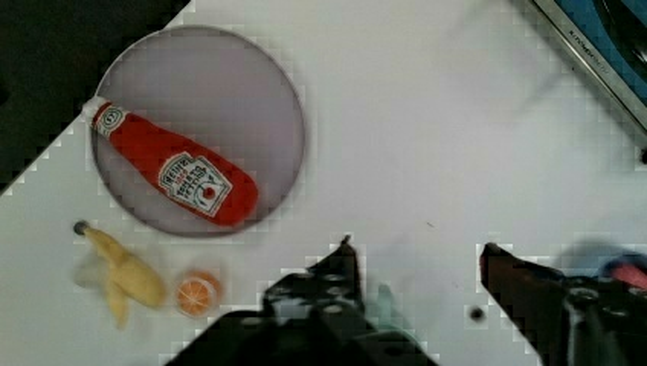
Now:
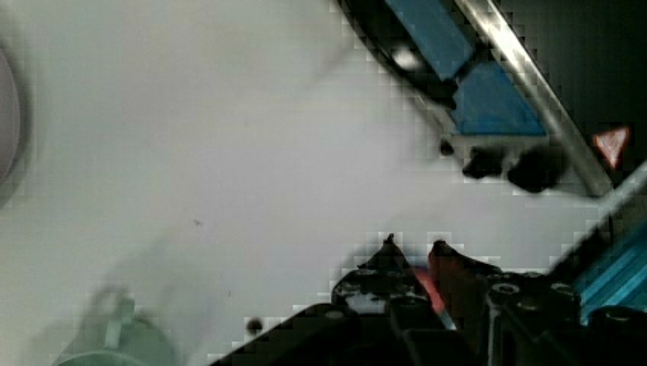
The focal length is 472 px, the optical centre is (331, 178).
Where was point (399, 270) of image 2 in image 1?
on the gripper
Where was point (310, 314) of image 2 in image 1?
on the gripper
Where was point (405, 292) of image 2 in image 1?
on the gripper
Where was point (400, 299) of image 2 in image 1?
on the gripper
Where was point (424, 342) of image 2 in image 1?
on the gripper
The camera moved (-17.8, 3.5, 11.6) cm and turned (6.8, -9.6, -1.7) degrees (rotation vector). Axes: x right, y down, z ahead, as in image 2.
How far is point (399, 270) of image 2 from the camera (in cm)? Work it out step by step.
In image 1: it moves with the camera, so can't triangulate
Estimated depth ≈ 14.0 cm
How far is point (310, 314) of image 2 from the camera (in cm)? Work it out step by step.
In image 1: it moves with the camera, so can't triangulate
Estimated depth ≈ 10.8 cm
